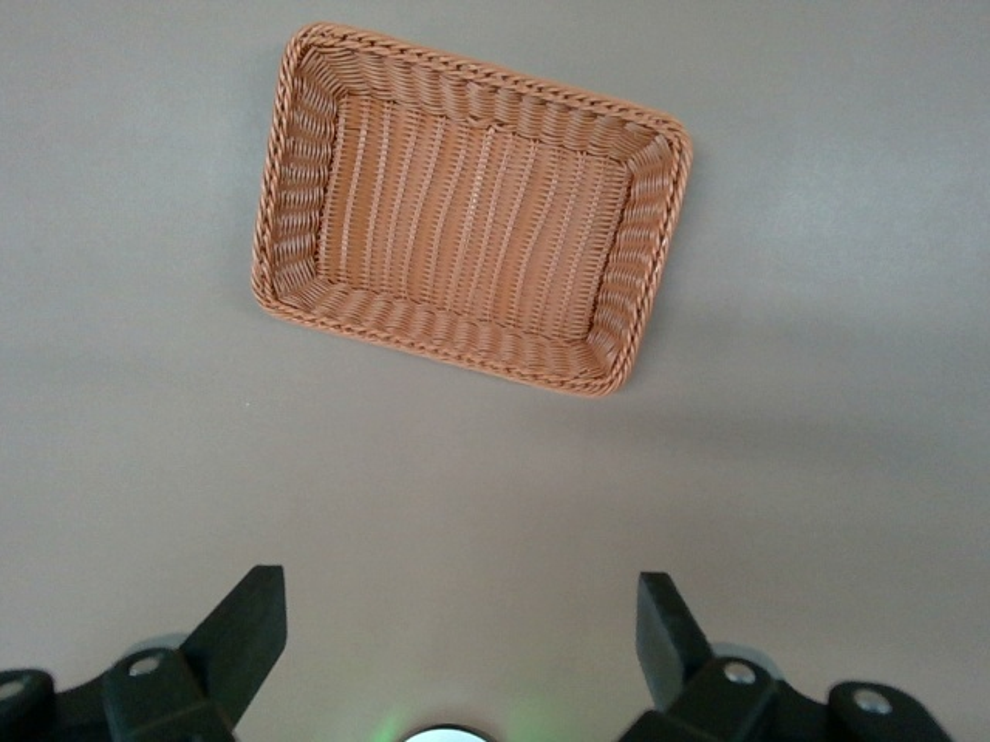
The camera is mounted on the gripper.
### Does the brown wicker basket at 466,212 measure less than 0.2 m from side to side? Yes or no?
no

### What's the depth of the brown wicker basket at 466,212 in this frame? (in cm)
56.0 cm

